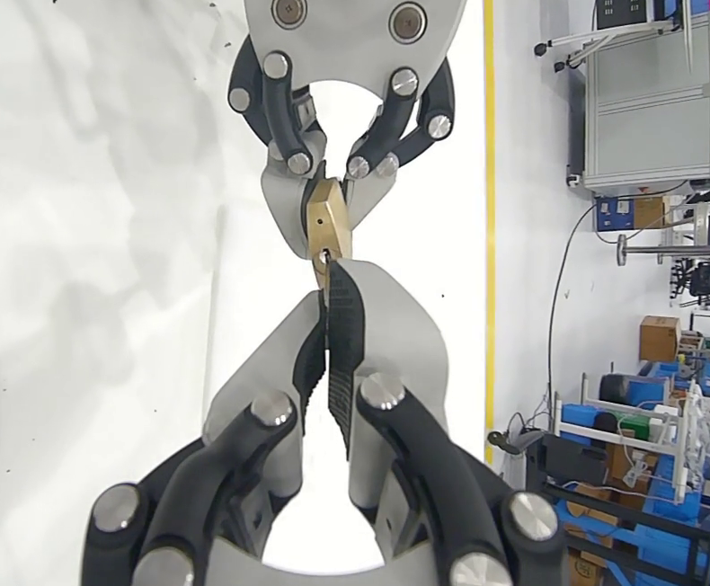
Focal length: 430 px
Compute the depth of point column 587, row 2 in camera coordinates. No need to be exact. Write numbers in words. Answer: three hundred two centimetres
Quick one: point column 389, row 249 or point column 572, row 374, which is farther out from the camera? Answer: point column 572, row 374
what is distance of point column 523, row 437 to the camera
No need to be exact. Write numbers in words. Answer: two hundred fourteen centimetres
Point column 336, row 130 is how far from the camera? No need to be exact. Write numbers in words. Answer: thirty-three centimetres
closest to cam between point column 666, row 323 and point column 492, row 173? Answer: point column 492, row 173
